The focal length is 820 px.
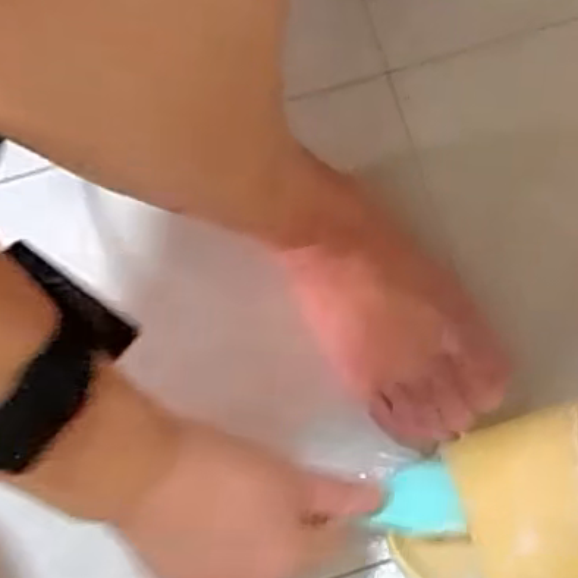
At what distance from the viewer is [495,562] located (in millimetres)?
400

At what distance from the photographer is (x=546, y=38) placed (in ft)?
2.06

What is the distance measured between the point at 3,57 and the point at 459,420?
11.89 inches

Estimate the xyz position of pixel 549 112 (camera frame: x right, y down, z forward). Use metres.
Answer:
(0.207, -0.140, 0.625)

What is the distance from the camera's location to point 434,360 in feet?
1.50

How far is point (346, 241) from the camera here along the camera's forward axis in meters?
0.43

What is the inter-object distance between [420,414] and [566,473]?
0.10 metres

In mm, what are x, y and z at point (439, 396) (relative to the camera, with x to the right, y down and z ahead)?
(85, 60, 446)

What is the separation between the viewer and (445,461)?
437 millimetres

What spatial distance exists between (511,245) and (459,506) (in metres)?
0.26

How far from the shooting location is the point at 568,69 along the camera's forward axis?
2.033ft

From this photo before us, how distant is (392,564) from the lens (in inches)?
17.77

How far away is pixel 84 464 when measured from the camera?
0.35 m

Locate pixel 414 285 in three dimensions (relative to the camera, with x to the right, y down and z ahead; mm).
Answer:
(72, -2, 454)

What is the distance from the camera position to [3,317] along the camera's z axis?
13.66 inches
